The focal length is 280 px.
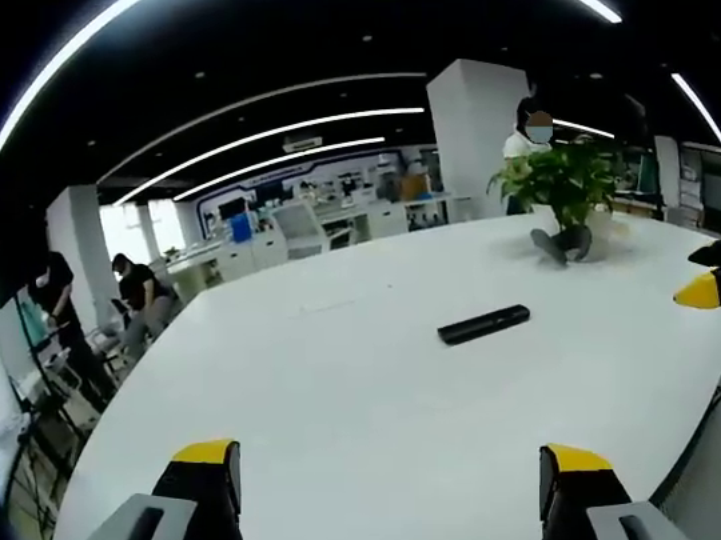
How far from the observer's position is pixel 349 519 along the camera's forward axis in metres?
0.159

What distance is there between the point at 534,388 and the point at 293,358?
0.347 metres

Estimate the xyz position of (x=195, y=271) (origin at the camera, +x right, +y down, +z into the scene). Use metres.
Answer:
(-1.765, -0.036, 2.649)

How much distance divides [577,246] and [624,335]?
0.361 metres

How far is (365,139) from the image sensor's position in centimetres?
494.6

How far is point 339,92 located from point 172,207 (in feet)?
11.968

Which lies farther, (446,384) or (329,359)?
(329,359)

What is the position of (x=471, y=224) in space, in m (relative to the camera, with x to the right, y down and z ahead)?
(0.462, -0.200, 1.115)

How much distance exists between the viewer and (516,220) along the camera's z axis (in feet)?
3.499

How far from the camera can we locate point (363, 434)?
250 millimetres

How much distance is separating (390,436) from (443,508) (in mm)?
96

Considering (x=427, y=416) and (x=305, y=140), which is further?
(x=305, y=140)

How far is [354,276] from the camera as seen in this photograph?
0.746 meters

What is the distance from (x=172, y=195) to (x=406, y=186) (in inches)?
179.86

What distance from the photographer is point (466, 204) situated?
288.0 cm

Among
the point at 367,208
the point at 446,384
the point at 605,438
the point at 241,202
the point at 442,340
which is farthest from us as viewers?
the point at 241,202

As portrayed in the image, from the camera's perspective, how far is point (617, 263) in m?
0.472

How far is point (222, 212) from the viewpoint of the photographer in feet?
14.565

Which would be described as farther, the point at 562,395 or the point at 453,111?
the point at 453,111

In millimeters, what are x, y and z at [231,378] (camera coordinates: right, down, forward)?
(-214, 167, 401)

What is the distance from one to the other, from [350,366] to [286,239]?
1.915 m

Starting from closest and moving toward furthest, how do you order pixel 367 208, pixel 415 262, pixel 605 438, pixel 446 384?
pixel 605 438, pixel 446 384, pixel 415 262, pixel 367 208

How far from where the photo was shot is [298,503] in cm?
17.9
